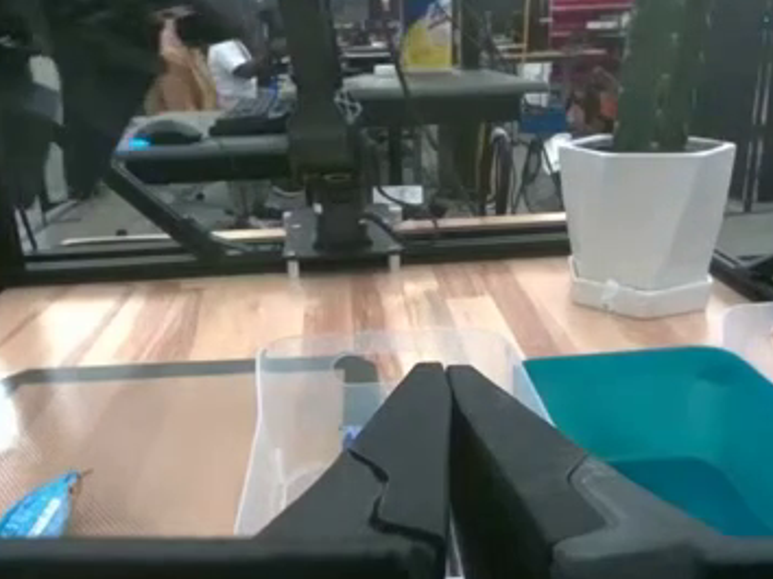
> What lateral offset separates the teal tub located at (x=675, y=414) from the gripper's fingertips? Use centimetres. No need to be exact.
From here, 16 cm to the right.
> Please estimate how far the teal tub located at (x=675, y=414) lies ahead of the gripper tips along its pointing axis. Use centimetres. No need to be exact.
26 cm forward.
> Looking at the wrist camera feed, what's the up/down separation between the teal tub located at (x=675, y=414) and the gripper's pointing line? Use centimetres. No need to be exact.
Just 17 cm down.
